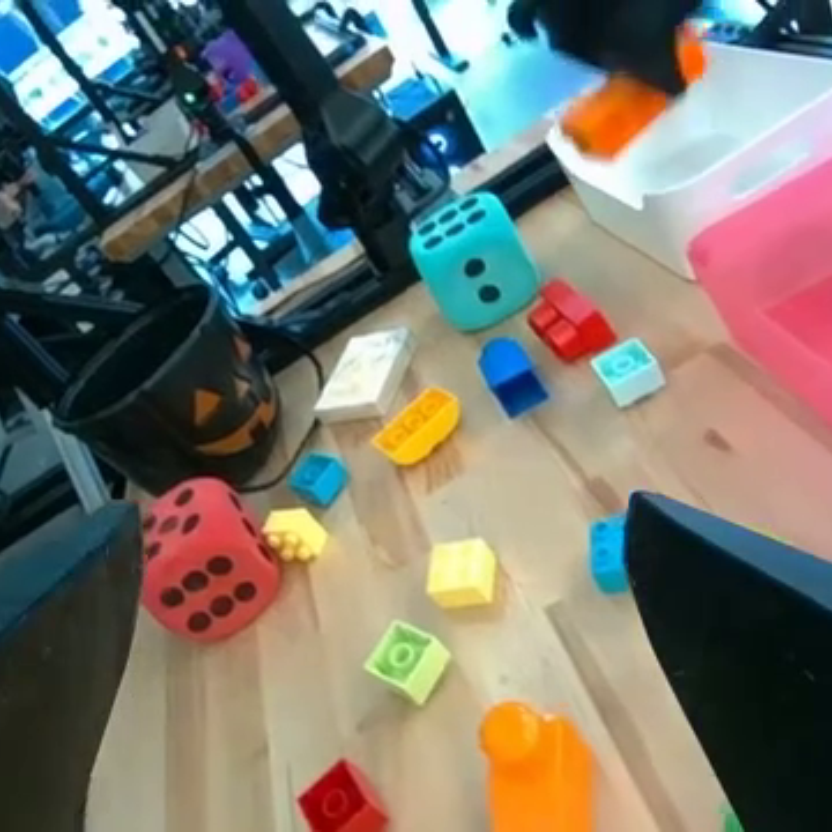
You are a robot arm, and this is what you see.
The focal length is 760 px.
Is the orange block at pixel 541,761 less or more of a hazard to an arm working on the left side of the view than to one on the right? Less
For a loop over y counting up from 0 in top-left-origin pixel coordinates, which is reached first, the orange block at pixel 541,761 or the yellow block at pixel 463,562? The yellow block
